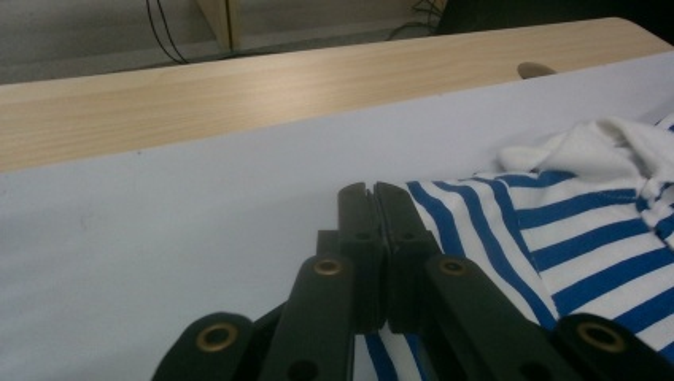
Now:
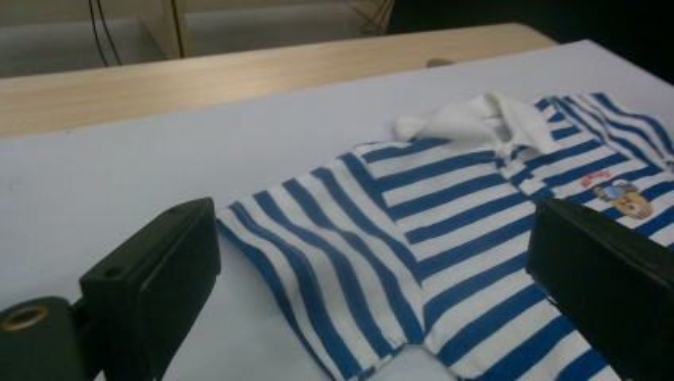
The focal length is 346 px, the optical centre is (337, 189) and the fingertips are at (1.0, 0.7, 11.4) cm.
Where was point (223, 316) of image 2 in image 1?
out of view
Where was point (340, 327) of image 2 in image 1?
out of view
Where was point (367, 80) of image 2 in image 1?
[460, 92]
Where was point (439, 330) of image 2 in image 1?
out of view
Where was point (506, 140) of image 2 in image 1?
[646, 175]
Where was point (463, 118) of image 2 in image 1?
[596, 148]
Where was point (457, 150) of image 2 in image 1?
[586, 185]
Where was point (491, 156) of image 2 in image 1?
[632, 195]
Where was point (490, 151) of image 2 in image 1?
[630, 189]
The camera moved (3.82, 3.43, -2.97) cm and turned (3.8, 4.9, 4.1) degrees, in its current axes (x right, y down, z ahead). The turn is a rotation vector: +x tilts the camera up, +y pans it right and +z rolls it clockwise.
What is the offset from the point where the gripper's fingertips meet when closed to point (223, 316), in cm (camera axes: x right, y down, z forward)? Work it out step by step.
Same point in image 1: out of view, so can't triangulate
Depth ≈ 15.1 cm
Right of the camera = (x - centre x) · depth / focal length = (223 - 337) · 15.1 / 346 = -5.0 cm
Down from the camera = (y - centre y) · depth / focal length = (316 - 189) · 15.1 / 346 = 5.5 cm
From the fingertips = (right, down, depth) - fingertips = (-5.0, 5.5, 15.1) - (1.0, 0.7, 11.4) = (-6.0, 4.8, 3.7) cm
Between the fingers? no
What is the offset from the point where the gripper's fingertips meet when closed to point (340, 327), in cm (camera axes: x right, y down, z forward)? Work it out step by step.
Same point in image 1: out of view, so can't triangulate
Depth ≈ 15.6 cm
Right of the camera = (x - centre x) · depth / focal length = (340 - 337) · 15.6 / 346 = 0.1 cm
Down from the camera = (y - centre y) · depth / focal length = (327 - 189) · 15.6 / 346 = 6.2 cm
From the fingertips = (right, down, depth) - fingertips = (0.1, 6.2, 15.6) - (1.0, 0.7, 11.4) = (-0.9, 5.5, 4.2) cm
Between the fingers? no
